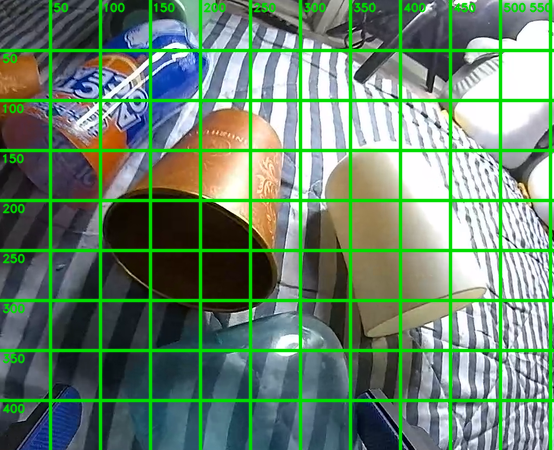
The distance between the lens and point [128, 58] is 14.8 centimetres.
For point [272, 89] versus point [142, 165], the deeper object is point [272, 89].
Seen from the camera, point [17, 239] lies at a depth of 13.5 centimetres.
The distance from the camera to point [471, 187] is 34.5 centimetres.
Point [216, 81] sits 26.1 centimetres from the camera.
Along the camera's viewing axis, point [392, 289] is 15.0 centimetres out.
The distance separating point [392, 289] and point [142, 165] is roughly 15.5 centimetres.
